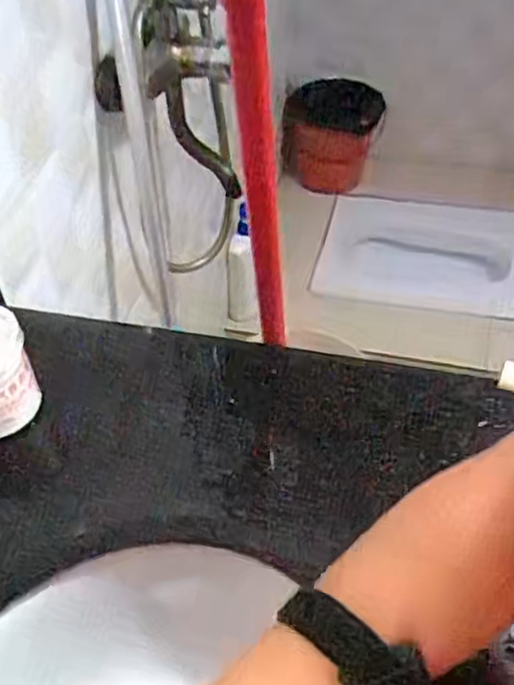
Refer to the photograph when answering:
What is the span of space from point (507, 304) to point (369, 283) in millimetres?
394

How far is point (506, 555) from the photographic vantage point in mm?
274

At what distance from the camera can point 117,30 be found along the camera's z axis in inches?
30.27

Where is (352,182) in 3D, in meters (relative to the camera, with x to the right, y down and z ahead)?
(0.260, -0.426, 1.968)

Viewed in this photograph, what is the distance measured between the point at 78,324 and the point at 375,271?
4.755 feet

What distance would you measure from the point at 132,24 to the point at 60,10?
0.324 feet

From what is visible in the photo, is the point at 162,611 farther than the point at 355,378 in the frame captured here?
No

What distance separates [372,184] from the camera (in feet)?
6.787

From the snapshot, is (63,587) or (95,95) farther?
(95,95)

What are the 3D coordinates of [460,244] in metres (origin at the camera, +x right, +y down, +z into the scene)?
(0.544, -0.252, 1.915)

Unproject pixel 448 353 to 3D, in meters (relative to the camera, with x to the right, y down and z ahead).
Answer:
(0.448, 0.034, 1.632)

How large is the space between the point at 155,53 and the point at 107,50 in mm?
79

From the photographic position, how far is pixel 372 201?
197.0 cm

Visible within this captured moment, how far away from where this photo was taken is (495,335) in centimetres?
162.8

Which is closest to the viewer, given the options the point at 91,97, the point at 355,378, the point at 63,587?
the point at 63,587

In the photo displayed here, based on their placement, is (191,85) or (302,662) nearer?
(302,662)

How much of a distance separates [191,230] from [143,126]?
2.047 ft

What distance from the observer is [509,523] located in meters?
0.276

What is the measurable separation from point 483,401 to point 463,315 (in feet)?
3.885

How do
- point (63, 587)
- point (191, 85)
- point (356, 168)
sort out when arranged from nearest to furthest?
point (63, 587), point (191, 85), point (356, 168)

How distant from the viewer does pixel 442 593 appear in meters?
0.274

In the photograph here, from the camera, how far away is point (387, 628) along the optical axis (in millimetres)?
273

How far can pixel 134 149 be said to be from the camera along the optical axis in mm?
877
